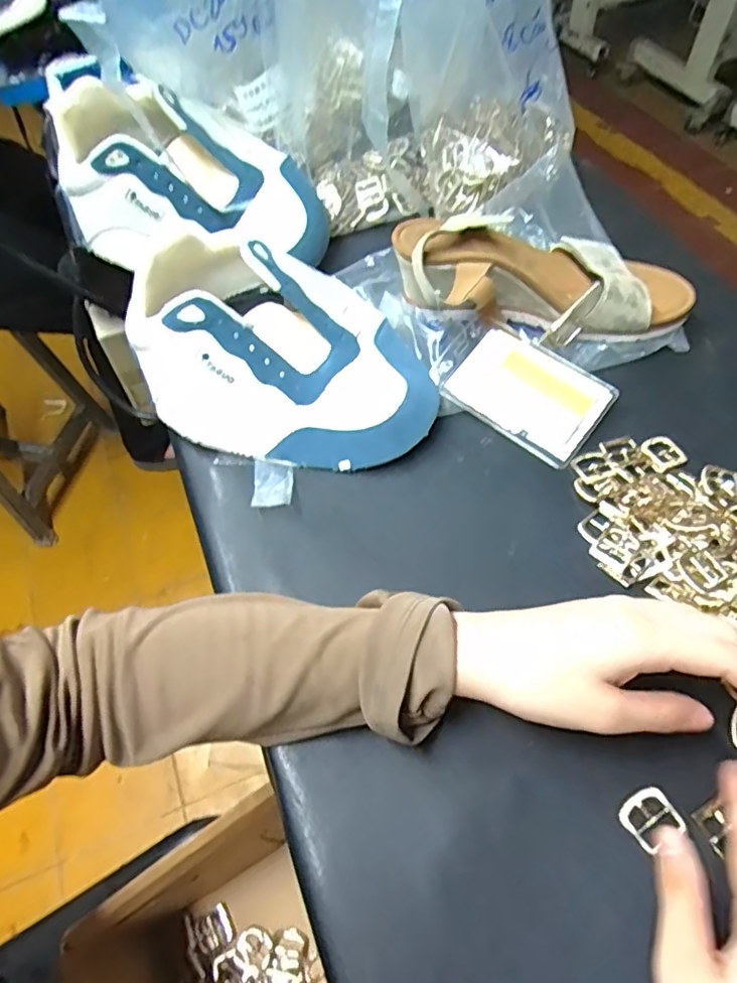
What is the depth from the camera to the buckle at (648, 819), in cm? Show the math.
Edges: (620, 807), (653, 854)
Actual size across the view ≈ 2.9 cm
Apparent size = √((653 - 620)² + (854 - 807)²) = 57 px
Focal length ≈ 600 px
Distance from the camera = focal length · actual size / apparent size = 600 · 2.9 / 57 = 30.5 cm
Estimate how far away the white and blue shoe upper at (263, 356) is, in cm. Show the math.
Edges: (126, 320), (439, 396)
Actual size across the view ≈ 24.5 cm
Apparent size = √((439 - 126)² + (396 - 320)²) = 322 px
Distance from the camera = focal length · actual size / apparent size = 600 · 24.5 / 322 = 45.7 cm
